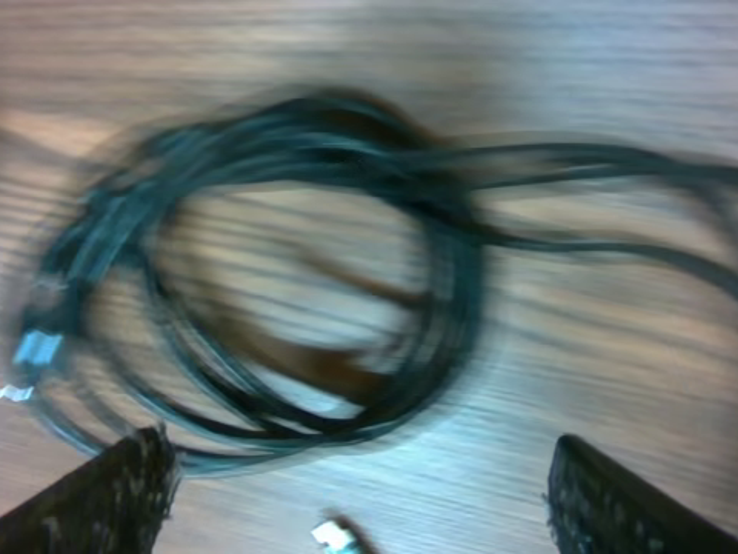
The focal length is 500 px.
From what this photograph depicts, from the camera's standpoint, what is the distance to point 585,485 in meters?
0.080

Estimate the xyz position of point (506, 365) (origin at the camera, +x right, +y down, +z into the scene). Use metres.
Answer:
(0.042, 0.027, 0.151)

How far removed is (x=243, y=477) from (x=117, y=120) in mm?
130

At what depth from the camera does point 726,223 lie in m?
0.127

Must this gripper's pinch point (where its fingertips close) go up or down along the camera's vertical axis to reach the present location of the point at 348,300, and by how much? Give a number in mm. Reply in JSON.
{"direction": "up", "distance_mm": 27}

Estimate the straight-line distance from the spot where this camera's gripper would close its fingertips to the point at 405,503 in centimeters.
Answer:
9.5

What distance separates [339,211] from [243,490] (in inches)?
4.54

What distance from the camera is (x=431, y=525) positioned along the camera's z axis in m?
0.178

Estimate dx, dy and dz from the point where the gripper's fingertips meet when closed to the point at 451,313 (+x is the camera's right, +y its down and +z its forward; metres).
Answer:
(0.025, -0.024, 0.053)

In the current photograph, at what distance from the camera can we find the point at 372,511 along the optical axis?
0.593 feet

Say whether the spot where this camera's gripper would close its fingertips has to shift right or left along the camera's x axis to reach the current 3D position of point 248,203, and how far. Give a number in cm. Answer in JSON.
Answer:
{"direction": "left", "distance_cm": 3.5}

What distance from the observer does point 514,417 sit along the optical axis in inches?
6.19

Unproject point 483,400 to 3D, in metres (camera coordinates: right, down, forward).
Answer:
(0.036, 0.039, 0.157)

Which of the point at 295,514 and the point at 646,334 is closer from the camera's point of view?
the point at 646,334

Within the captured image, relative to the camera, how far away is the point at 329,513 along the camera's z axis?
0.606 feet

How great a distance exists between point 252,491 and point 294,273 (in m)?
0.091

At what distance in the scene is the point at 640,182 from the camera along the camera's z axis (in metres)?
0.127

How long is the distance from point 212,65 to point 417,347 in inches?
3.93

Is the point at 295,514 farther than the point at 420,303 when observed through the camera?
Yes

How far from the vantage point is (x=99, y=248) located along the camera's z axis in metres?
0.162

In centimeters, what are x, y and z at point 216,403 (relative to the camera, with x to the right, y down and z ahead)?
(-5.4, 4.5, 17.6)

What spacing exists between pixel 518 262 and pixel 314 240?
2.33 inches

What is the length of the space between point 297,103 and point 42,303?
0.117 m

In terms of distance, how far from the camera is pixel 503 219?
0.136 meters

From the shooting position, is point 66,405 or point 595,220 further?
point 66,405
